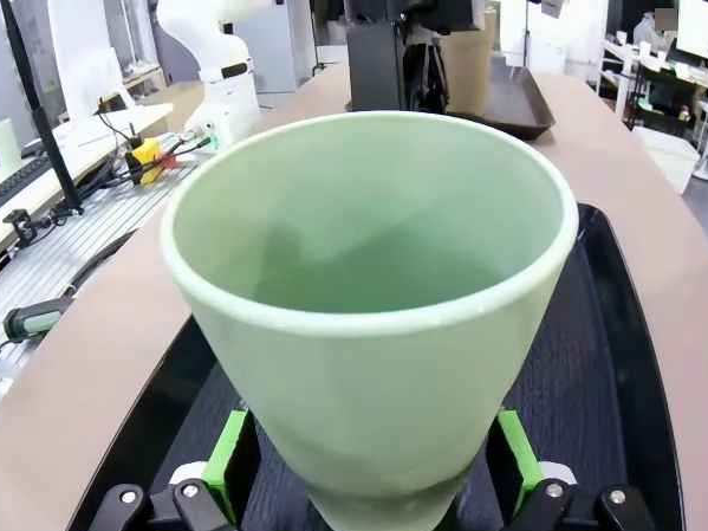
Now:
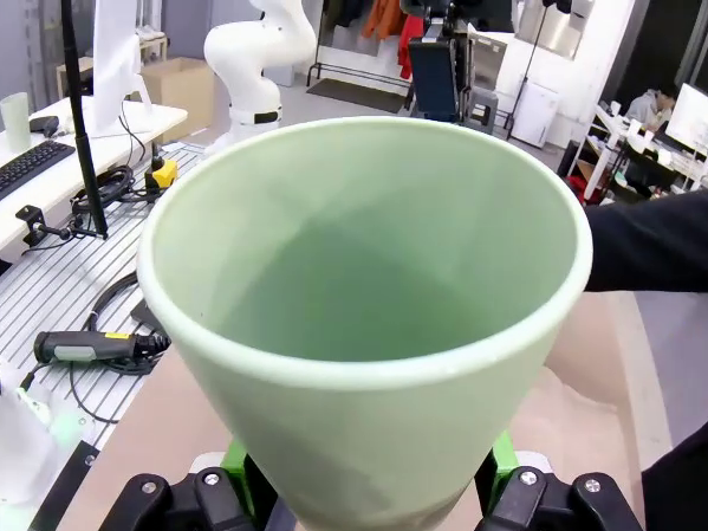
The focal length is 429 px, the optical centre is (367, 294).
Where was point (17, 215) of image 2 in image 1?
[4, 221]
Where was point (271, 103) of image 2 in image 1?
[237, 54]
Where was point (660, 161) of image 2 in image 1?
[679, 76]
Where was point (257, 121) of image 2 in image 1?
[225, 75]
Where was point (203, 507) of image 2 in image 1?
on the gripper
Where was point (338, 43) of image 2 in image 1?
[335, 38]
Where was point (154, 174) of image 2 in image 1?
[134, 152]
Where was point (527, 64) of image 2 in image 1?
[525, 18]
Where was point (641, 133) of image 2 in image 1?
[653, 54]
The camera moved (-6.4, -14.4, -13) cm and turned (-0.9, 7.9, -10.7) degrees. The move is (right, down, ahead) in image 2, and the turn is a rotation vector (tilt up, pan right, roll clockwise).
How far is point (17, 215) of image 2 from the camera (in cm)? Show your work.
Match in image 1: (4, 221)
Lens distortion: too large to triangulate
Estimated depth ≈ 66.6 cm
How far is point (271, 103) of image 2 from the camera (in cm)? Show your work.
Match in image 1: (237, 54)
Lens distortion: too large to triangulate
Estimated depth ≈ 84.4 cm
